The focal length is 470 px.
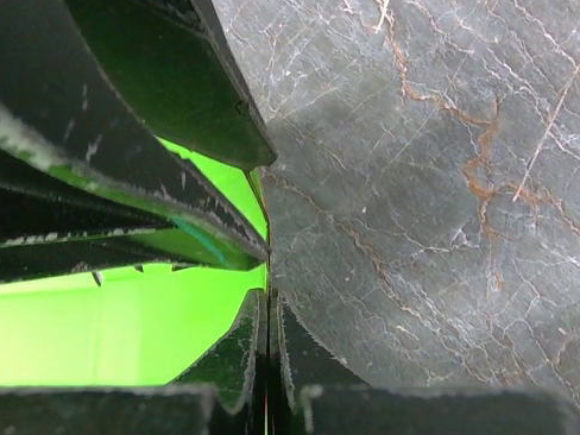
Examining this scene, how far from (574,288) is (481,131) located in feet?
0.226

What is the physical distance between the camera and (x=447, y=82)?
0.192m

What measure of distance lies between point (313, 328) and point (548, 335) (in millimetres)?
90

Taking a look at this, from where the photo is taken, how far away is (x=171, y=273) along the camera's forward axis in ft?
0.661

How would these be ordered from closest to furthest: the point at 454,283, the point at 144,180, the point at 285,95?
the point at 144,180 < the point at 454,283 < the point at 285,95

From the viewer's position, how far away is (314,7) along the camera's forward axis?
0.679 feet

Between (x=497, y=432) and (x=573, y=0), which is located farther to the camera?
(x=573, y=0)

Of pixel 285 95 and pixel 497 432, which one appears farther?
pixel 285 95

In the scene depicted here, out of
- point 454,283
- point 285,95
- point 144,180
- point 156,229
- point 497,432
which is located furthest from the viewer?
point 285,95

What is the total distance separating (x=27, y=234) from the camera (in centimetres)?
8.8

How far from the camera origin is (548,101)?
0.601ft

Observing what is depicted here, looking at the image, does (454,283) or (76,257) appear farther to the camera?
(454,283)

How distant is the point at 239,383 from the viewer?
0.253ft

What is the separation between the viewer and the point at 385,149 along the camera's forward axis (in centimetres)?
19.4

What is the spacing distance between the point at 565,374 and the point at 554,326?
1.8 centimetres

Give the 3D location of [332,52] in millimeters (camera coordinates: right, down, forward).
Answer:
(18, -70, 203)

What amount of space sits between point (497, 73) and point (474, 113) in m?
0.018

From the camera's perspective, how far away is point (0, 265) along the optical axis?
0.336ft

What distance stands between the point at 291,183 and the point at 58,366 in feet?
0.457

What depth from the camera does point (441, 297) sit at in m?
0.184

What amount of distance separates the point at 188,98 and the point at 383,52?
108 mm

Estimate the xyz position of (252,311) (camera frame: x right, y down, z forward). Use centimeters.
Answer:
(-1.0, 2.5, 12.1)

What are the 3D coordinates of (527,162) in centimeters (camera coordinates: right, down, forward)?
(9.1, -2.1, 18.2)
